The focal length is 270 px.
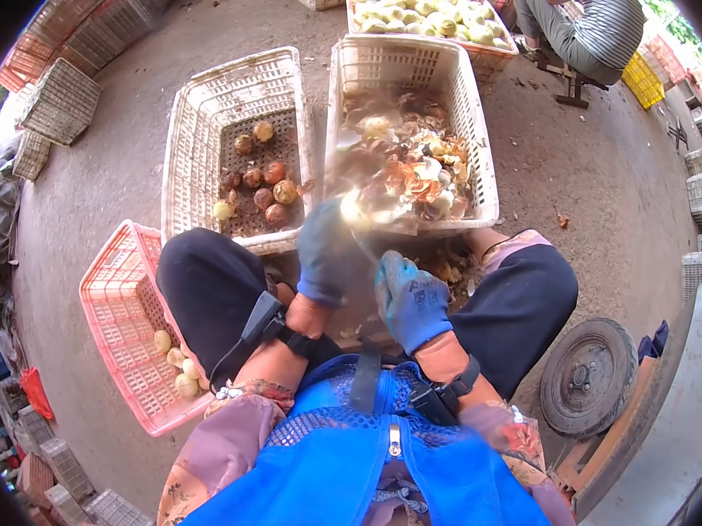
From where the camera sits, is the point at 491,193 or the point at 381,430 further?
the point at 491,193

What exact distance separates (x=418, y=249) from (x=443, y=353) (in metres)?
0.46

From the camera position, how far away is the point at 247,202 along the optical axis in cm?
75.6

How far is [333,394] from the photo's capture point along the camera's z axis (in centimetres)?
32.3

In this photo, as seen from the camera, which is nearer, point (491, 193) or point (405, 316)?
point (405, 316)

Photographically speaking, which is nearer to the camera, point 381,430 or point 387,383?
point 381,430

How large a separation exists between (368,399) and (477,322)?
21.9 centimetres

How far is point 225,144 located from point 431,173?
2.194ft

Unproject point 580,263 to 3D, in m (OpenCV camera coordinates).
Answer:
(0.810, -0.003, 0.697)

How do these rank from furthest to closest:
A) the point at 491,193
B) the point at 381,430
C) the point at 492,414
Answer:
1. the point at 491,193
2. the point at 492,414
3. the point at 381,430

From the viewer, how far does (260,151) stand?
0.76m

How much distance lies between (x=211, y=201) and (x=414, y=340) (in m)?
0.68

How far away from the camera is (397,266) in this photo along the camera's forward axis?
0.33 m

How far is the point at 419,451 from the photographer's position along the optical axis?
17.1 centimetres

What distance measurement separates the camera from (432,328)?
12.35 inches

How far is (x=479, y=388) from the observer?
0.29 meters

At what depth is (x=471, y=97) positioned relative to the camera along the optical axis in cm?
49.3

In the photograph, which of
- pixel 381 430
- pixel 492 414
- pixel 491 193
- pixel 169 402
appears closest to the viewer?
pixel 381 430

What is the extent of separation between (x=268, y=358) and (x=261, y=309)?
0.06 metres

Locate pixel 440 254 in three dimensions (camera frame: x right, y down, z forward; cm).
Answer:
(24.9, -2.4, 72.2)

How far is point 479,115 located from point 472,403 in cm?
55.5

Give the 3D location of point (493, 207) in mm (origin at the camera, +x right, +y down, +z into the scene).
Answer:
(281, -111, 474)

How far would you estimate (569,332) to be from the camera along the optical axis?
2.120 feet
